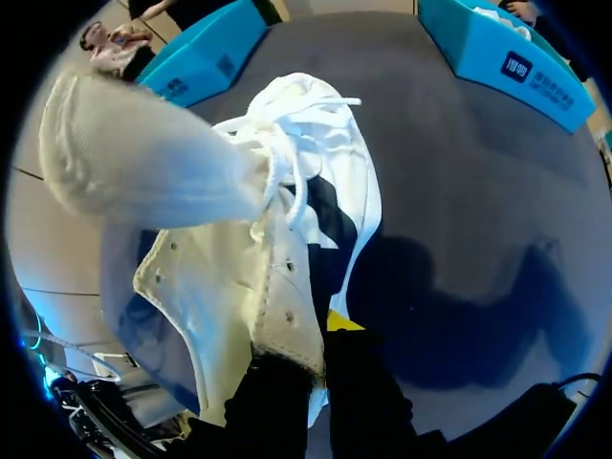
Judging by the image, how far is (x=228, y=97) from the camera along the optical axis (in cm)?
28.2

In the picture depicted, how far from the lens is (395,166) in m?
0.20

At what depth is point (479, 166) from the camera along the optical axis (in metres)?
0.17

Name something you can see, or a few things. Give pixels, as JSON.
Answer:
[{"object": "shoe", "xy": [316, 172]}]

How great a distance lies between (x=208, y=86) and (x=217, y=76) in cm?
3.5

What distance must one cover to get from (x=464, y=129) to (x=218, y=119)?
1.247 feet

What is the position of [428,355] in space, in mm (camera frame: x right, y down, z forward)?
(115, 126, 161)

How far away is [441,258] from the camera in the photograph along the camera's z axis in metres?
0.17

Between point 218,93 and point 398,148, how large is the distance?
36.0 cm

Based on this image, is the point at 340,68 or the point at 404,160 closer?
the point at 404,160

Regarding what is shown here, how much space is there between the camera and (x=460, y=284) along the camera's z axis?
0.539 feet

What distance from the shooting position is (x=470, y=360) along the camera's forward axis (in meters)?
0.14

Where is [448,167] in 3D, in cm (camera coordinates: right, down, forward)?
(14.4, -7.5, 18.3)

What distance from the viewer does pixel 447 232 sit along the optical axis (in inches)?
6.91

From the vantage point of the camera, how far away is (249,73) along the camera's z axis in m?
0.28

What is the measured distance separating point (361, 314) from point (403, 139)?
19.7cm

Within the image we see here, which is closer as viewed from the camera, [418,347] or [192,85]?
[418,347]

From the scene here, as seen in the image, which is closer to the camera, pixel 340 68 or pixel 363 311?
pixel 363 311
